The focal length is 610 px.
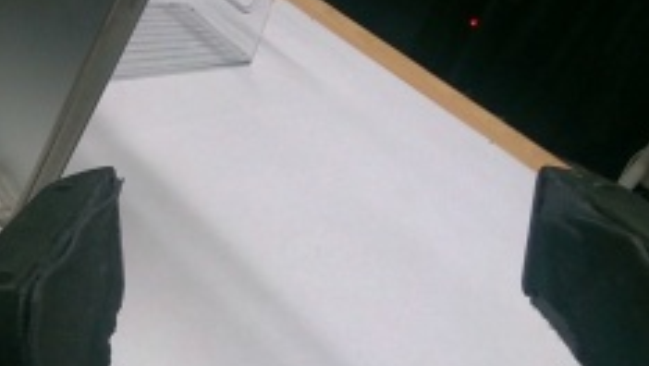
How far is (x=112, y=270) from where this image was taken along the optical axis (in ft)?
0.28

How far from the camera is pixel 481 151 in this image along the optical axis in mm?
459

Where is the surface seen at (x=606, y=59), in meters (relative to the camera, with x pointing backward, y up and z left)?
(-1.898, 0.377, -0.849)

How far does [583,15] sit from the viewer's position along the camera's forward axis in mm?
1856

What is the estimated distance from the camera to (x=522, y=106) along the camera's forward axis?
205.9cm

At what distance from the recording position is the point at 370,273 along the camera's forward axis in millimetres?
307

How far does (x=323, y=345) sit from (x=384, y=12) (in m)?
1.48

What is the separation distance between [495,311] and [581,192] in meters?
0.24

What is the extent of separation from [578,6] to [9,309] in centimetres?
202.7

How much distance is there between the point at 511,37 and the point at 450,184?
1714mm

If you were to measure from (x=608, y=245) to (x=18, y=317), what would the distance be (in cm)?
7.2

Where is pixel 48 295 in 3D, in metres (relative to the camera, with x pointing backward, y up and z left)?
(-0.063, -0.012, 0.030)

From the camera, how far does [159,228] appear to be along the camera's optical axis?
276 mm

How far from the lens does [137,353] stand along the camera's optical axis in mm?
222

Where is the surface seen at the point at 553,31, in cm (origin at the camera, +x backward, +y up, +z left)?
(-190.9, 46.8, -69.9)

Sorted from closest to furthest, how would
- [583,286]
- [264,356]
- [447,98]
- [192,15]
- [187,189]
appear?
[583,286] → [264,356] → [187,189] → [192,15] → [447,98]

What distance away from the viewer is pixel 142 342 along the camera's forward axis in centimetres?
22.7

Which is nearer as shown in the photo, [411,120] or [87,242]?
[87,242]

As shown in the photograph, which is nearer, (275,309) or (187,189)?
(275,309)

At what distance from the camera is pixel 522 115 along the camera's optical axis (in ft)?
6.78

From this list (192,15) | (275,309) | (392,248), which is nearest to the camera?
(275,309)

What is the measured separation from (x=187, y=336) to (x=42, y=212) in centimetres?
17.0

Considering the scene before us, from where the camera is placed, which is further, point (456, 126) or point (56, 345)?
point (456, 126)
